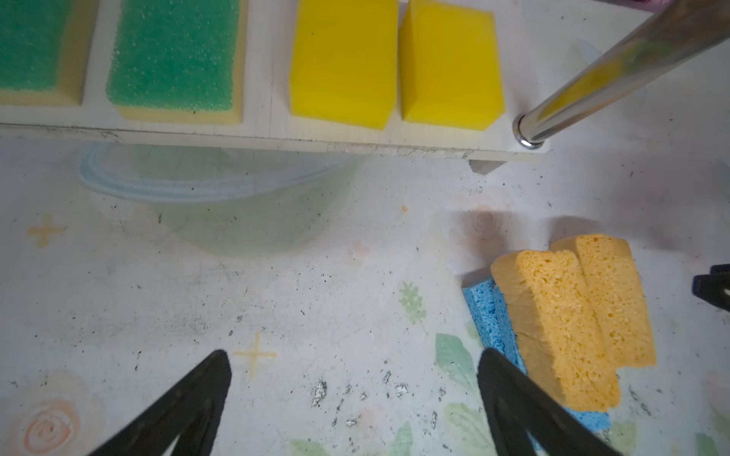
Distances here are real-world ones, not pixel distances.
Determine the distance from point (475,123) to point (629,371). 29.2 centimeters
Determine the distance from point (315,176) to point (361,388). 17.9 centimeters
Determine the distance from point (387,35) to point (310,235). 15.8 centimeters
How far away from the viewer does point (310,235) sit? 23.5 centimeters
